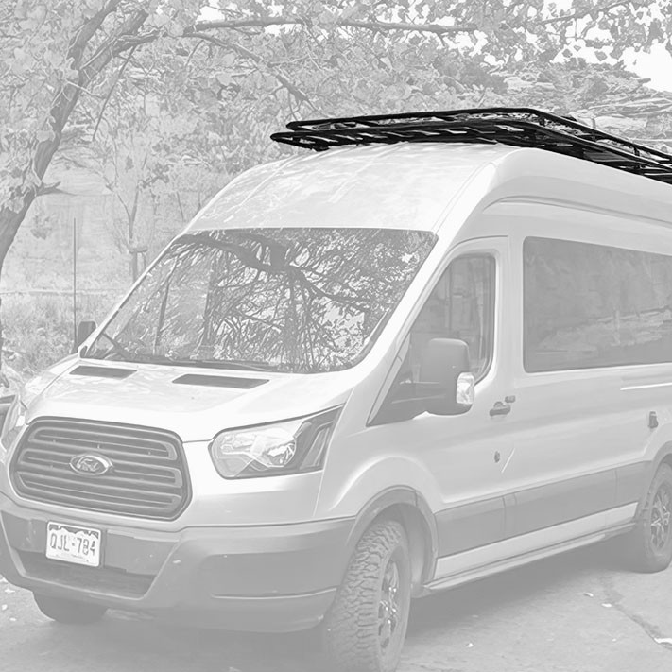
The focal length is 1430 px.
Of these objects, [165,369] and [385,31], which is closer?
[165,369]

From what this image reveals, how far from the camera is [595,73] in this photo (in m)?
13.9

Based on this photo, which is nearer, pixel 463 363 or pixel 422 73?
pixel 463 363

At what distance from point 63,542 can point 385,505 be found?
145cm

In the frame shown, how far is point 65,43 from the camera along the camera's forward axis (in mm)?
9857

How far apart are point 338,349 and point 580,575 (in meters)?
3.37

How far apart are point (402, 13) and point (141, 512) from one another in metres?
7.16

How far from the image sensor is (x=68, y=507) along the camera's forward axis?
647cm

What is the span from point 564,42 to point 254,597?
23.2 ft

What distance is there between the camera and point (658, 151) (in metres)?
9.24

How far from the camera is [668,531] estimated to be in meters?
9.63

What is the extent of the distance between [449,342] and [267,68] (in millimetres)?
5499

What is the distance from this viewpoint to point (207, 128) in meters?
12.9

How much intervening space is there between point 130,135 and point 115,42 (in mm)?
2780

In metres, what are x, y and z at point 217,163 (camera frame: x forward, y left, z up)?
(13.02, 1.08, 1.57)

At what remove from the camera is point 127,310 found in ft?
25.0

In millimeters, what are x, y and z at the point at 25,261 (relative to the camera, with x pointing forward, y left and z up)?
(48476, 10494, 2528)

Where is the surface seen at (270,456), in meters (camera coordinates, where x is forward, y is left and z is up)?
(6.18, 0.28, -0.51)

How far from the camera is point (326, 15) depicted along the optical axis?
1003cm

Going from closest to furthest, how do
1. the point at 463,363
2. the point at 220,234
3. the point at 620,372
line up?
the point at 463,363, the point at 220,234, the point at 620,372

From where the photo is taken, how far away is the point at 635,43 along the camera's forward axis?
38.2 feet

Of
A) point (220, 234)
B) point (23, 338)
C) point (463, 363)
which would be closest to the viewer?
point (463, 363)

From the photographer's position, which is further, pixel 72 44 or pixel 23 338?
pixel 23 338
